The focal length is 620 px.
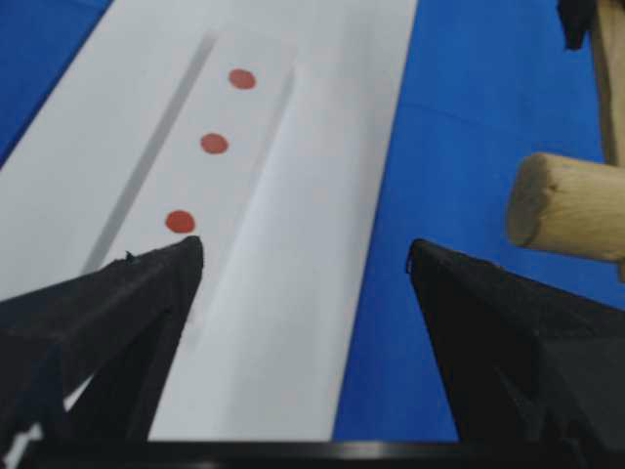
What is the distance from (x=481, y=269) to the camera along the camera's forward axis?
0.434 ft

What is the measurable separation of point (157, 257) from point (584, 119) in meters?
0.459

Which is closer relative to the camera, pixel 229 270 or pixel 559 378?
pixel 559 378

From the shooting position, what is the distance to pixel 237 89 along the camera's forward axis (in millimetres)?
412

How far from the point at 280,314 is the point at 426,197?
14.0 centimetres

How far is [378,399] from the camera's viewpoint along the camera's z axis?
0.336 meters

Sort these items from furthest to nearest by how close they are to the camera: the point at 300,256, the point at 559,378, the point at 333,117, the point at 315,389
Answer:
the point at 333,117 → the point at 300,256 → the point at 315,389 → the point at 559,378

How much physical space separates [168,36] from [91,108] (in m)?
0.089

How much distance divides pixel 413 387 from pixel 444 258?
0.219 m

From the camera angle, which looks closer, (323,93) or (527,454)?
(527,454)

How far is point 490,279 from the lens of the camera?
0.124 metres

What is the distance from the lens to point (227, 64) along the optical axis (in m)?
0.422

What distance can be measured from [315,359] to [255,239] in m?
0.081

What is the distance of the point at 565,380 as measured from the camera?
8.8 centimetres

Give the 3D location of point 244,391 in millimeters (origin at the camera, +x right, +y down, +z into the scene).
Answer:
(-30, 83, 322)

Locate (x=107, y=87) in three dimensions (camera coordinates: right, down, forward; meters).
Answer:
(-0.129, -0.095, 0.413)

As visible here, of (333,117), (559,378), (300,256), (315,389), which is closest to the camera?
(559,378)

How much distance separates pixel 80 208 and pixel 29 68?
0.122 metres

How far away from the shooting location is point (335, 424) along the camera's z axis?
32.3 cm

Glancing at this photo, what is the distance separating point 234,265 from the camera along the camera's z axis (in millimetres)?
360

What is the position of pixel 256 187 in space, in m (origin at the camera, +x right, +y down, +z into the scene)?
(-0.029, -0.028, 0.393)

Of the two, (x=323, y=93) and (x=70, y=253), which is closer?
(x=70, y=253)

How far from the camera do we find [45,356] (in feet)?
0.293
